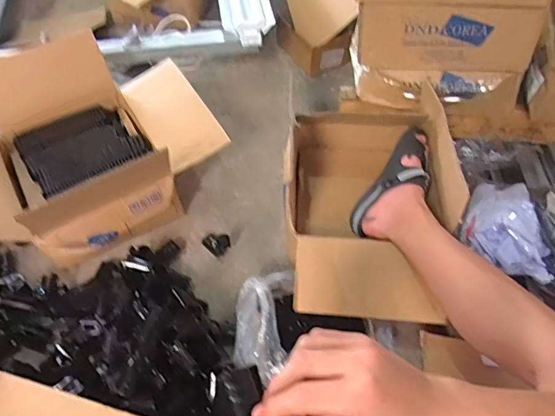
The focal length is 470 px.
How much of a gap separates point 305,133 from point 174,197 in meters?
0.317

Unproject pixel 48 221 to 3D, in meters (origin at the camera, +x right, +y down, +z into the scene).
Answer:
(-0.385, 0.022, 0.793)

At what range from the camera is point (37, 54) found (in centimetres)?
97.6

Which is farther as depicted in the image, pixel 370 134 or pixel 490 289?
pixel 370 134

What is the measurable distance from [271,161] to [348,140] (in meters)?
0.200

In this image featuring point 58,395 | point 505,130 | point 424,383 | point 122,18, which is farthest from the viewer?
point 122,18

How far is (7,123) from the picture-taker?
3.270ft

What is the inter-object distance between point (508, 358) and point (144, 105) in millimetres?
830

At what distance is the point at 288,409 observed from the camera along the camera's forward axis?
0.327 metres

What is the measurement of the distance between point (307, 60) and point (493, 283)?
80.2 centimetres

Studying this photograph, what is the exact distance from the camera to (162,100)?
39.47 inches

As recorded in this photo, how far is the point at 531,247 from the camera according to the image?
0.825 m

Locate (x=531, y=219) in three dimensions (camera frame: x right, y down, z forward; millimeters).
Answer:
(459, 22, 834)

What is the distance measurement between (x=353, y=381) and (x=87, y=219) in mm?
669

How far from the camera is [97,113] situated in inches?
41.82

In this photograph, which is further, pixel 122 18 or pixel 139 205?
pixel 122 18

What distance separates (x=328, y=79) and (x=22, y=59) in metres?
0.727

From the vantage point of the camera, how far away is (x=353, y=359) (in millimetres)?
330

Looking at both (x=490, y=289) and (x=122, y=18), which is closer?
(x=490, y=289)

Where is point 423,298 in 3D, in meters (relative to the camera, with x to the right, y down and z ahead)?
(0.249, 0.155, 0.792)

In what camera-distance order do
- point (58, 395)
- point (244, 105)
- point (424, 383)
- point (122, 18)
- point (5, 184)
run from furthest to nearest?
point (122, 18) → point (244, 105) → point (5, 184) → point (58, 395) → point (424, 383)

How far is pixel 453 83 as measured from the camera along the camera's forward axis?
88.8 cm

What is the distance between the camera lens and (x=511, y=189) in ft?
2.931
